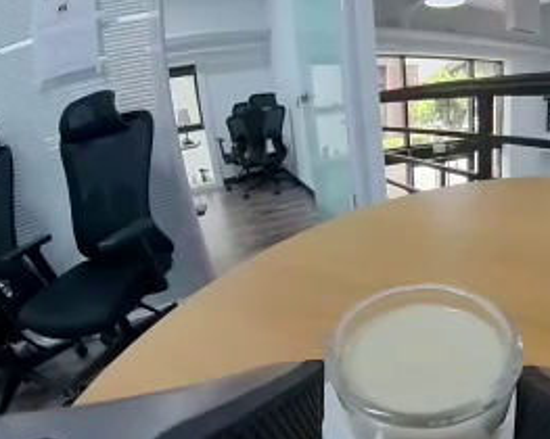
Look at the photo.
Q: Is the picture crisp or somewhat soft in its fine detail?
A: Somewhat soft
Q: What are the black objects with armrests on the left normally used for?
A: Sitting on
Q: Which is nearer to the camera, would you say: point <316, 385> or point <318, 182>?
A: point <316, 385>
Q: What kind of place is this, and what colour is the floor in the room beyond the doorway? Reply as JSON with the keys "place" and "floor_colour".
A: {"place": "office", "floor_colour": "brown"}
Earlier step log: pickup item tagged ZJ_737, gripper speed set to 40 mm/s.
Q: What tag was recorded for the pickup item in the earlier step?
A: The pickup item was tagged ZJ_737.
